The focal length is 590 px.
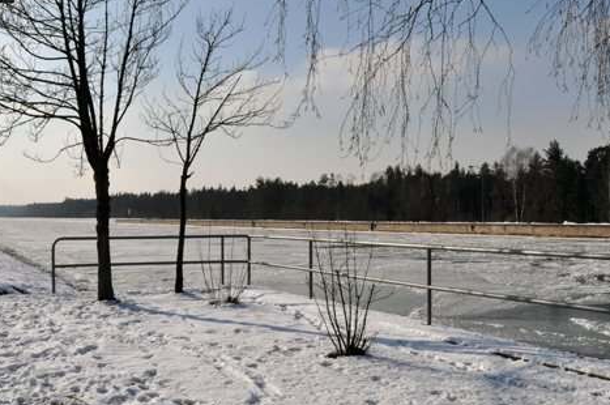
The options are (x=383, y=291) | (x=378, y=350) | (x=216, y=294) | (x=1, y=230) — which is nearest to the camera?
(x=378, y=350)

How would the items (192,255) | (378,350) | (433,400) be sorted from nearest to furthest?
(433,400) < (378,350) < (192,255)

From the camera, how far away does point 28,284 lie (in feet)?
44.8

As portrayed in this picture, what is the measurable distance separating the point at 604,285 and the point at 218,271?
1019 centimetres

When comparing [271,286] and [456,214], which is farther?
[456,214]

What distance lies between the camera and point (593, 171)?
162 feet

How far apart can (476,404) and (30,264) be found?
21.0 m

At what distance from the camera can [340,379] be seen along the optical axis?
5429 mm

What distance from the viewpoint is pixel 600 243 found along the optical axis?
30292 mm

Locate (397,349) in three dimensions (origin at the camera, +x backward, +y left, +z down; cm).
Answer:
(-662, -105, 166)

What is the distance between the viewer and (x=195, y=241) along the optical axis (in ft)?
103

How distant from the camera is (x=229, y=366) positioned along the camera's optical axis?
588 centimetres

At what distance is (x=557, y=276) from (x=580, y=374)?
12794mm

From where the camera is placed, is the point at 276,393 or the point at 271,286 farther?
the point at 271,286

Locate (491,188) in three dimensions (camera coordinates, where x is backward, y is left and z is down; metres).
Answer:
(-78.70, -25.01, -1.78)

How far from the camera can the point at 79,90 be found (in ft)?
33.7

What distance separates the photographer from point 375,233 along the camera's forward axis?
162ft

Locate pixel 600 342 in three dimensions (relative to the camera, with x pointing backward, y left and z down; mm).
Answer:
(-8367, -4221, 2013)

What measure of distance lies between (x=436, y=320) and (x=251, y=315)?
327 centimetres

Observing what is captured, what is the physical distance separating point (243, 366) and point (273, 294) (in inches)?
183

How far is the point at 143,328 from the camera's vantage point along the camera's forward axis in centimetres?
796

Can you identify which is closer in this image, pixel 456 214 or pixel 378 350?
pixel 378 350

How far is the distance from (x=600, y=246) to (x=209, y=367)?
27.1 m
